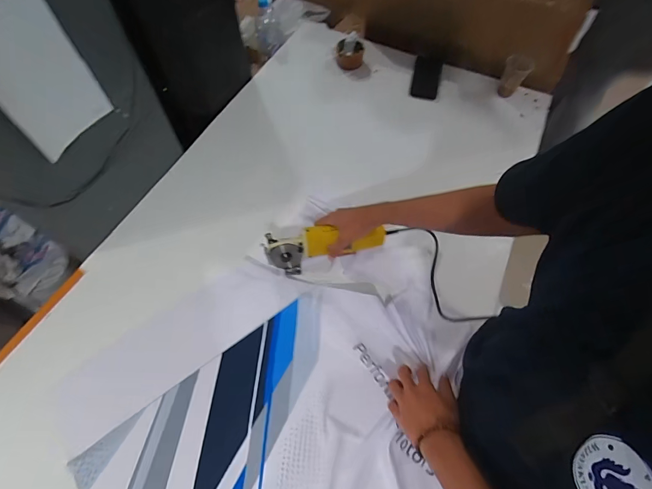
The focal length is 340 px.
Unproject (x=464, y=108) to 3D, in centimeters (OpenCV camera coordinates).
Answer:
(38.5, -37.9, 94.7)

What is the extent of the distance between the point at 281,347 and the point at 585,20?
108.7cm

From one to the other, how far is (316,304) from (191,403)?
279mm

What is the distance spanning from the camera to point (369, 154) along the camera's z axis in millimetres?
1036

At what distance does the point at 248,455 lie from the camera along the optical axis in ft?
1.811

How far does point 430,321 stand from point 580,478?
42.0cm

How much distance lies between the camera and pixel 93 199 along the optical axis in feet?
2.320

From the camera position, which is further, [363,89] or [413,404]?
[363,89]

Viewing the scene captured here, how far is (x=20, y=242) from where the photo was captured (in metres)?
1.356

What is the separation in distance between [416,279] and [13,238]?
157.0 centimetres

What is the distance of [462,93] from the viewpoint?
938 mm

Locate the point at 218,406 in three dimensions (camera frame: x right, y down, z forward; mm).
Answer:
(-191, 289, 604)

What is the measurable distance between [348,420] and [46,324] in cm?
59.7

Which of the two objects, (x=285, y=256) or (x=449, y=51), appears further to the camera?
(x=449, y=51)

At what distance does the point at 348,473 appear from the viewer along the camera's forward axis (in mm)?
550

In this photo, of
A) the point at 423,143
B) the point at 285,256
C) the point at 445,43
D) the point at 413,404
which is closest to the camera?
the point at 413,404

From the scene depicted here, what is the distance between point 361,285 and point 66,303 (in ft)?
1.906

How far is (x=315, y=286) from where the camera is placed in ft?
2.238

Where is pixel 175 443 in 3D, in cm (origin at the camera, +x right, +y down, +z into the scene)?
(-25.0, 33.1, 56.6)

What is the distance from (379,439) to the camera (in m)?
0.569

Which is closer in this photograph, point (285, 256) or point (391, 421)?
point (391, 421)

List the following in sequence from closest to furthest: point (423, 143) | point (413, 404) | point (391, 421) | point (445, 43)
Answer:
1. point (413, 404)
2. point (391, 421)
3. point (445, 43)
4. point (423, 143)

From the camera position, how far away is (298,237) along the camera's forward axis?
659 millimetres
